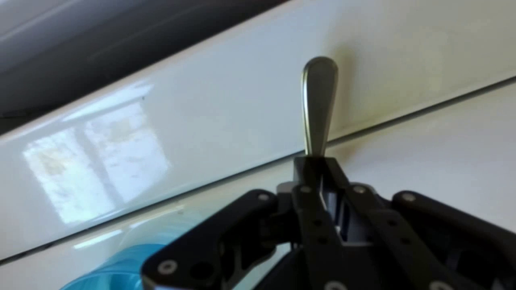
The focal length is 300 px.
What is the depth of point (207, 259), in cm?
8.8
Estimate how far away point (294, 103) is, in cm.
17.5
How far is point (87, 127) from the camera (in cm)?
19.1
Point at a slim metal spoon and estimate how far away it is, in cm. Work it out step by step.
Position in the image: (319, 71)
Edges: (320, 56), (320, 156)
Span in pixels = 156 − 56 = 100 px
Real span ≈ 5.4 cm
Distance = focal length × real span ÷ span in pixels = 300 × 5.4 ÷ 100 = 16.2 cm
